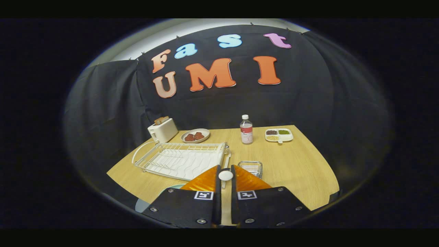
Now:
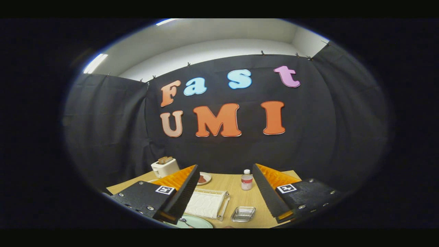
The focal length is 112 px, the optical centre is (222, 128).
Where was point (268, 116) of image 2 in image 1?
[261, 68]
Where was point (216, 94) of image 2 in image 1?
[207, 53]
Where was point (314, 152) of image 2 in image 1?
[312, 107]
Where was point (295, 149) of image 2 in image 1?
[292, 101]
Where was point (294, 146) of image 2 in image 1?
[290, 98]
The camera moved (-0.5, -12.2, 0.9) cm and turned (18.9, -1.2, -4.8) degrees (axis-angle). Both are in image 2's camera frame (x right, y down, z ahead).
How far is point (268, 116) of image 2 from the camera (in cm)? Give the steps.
Same point in image 1: (261, 68)
Lens distortion: too large to triangulate
Depth ≈ 70.7 cm
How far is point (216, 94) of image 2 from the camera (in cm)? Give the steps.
Same point in image 1: (207, 53)
Lens distortion: too large to triangulate
Depth ≈ 79.3 cm
